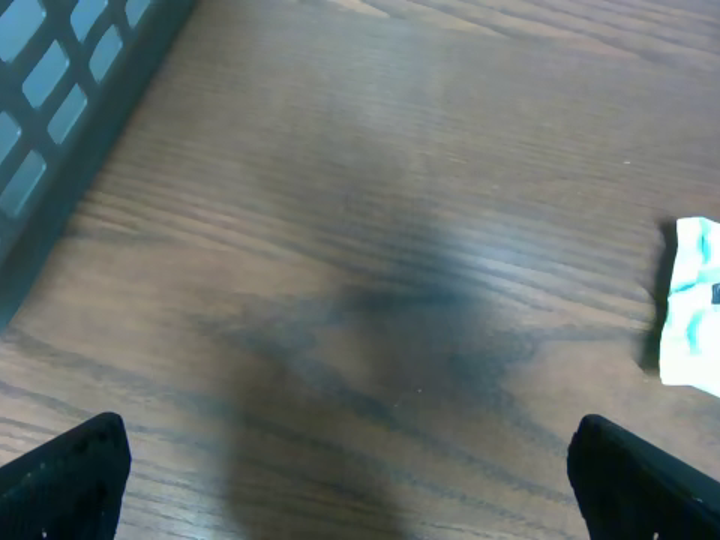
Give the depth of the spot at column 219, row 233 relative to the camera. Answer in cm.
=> Measured from the camera, the spot at column 219, row 233 is 24.2 cm away.
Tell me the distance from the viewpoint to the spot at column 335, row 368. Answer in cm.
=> Along the camera's viewing axis, the spot at column 335, row 368 is 22.0 cm out.
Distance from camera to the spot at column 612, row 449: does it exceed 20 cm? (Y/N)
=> N
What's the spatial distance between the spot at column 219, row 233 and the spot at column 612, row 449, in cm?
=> The 3D distance between the spot at column 219, row 233 and the spot at column 612, row 449 comes to 20.2 cm.
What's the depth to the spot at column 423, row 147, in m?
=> The camera is separated from the spot at column 423, row 147 by 0.270 m.
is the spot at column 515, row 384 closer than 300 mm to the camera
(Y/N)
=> Y
